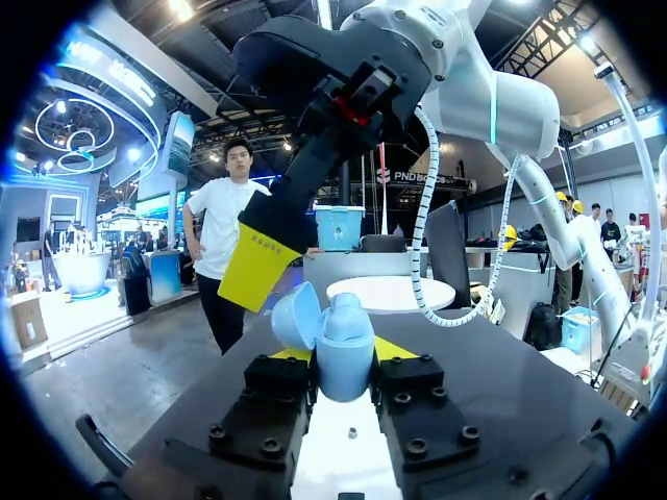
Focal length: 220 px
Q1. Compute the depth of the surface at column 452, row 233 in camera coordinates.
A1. Approximately 95.1 centimetres.

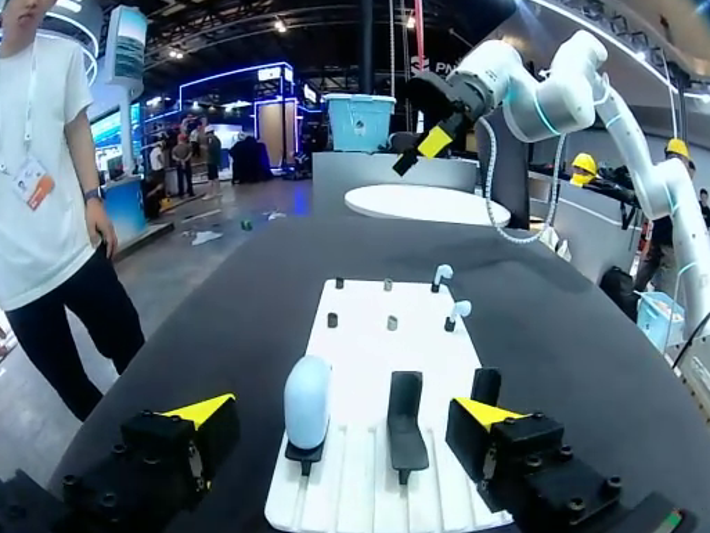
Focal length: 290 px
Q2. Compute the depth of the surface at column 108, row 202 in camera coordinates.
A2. Approximately 208.8 centimetres.

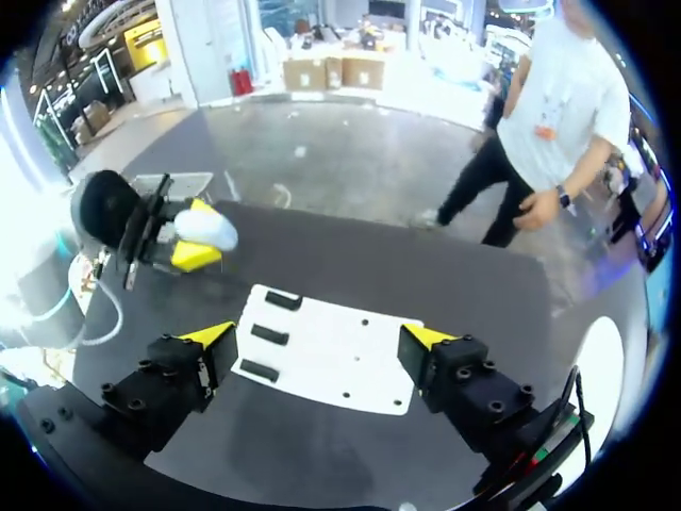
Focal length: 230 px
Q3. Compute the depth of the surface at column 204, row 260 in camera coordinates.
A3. Approximately 16.8 centimetres.

